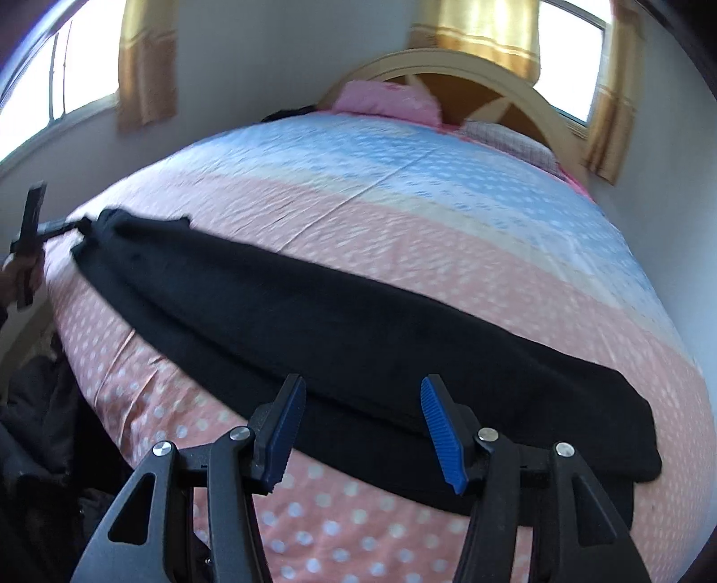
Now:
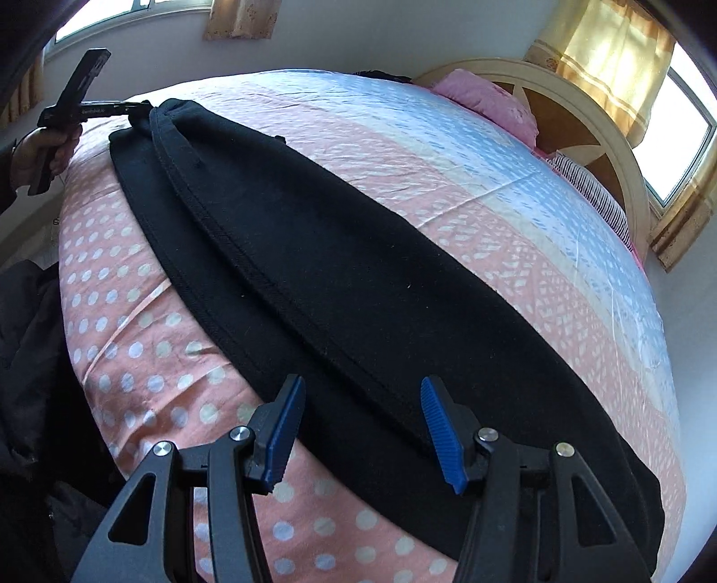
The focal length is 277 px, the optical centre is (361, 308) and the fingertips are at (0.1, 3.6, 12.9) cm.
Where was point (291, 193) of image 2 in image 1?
[194, 257]
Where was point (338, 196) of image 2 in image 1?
[225, 251]
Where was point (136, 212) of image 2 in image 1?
[107, 298]
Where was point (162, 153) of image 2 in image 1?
[110, 255]
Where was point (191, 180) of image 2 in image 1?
[133, 268]
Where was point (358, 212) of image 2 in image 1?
[240, 257]
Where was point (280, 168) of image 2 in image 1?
[183, 241]
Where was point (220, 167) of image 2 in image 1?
[148, 253]
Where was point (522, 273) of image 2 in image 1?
[389, 242]
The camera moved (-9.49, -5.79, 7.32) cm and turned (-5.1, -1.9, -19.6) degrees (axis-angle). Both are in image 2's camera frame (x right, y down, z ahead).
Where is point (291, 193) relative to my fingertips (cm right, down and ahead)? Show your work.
In image 1: (194, 257)
Lens distortion: too large to triangulate
Depth by eye: about 19.1 cm
Right of the camera: about -5.3 cm
Down from the camera: about -8.7 cm
From the fingertips = (right, down, depth) - fingertips = (-5.3, -8.7, 19.1) - (0.1, 3.6, 12.9) = (-5.4, -12.3, 6.2) cm
If I closed now, would that point be between the fingertips? no
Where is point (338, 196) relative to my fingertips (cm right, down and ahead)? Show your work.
In image 1: (225, 251)
Lens distortion: too large to triangulate
Depth by eye: about 18.5 cm
Right of the camera: about -1.7 cm
Down from the camera: about -8.0 cm
From the fingertips = (right, down, depth) - fingertips = (-1.7, -8.0, 18.5) - (0.1, 3.6, 12.9) = (-1.8, -11.6, 5.6) cm
If I closed now, would that point be between the fingertips? no
